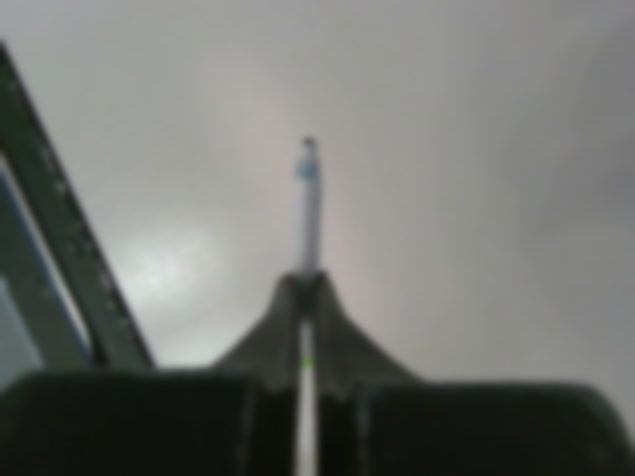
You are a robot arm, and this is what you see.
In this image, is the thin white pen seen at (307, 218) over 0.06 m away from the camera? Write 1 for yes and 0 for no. 1
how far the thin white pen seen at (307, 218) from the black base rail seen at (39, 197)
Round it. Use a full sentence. Taking depth into account, the thin white pen seen at (307, 218) and the black base rail seen at (39, 197) are 0.29 m apart.
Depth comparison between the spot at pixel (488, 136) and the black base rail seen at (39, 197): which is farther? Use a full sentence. Of the two, the spot at pixel (488, 136) and the black base rail seen at (39, 197), the farther is the black base rail seen at (39, 197).
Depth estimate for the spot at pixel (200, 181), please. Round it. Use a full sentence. The estimated depth of the spot at pixel (200, 181) from the camera is 0.26 m.
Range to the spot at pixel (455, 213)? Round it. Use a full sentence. The spot at pixel (455, 213) has a depth from the camera of 0.21 m.
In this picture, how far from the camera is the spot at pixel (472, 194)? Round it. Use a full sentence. The distance between the lens and the spot at pixel (472, 194) is 0.20 m.
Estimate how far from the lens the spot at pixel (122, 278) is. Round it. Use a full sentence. In this image, the depth of the spot at pixel (122, 278) is roughly 0.31 m.
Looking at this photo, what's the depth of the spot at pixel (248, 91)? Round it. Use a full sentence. The spot at pixel (248, 91) lies at roughly 0.24 m from the camera.
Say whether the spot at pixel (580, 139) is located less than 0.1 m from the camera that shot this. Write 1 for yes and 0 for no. 0
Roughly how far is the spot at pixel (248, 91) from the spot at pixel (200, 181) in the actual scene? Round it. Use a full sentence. The Euclidean distance from the spot at pixel (248, 91) to the spot at pixel (200, 181) measures 0.06 m.
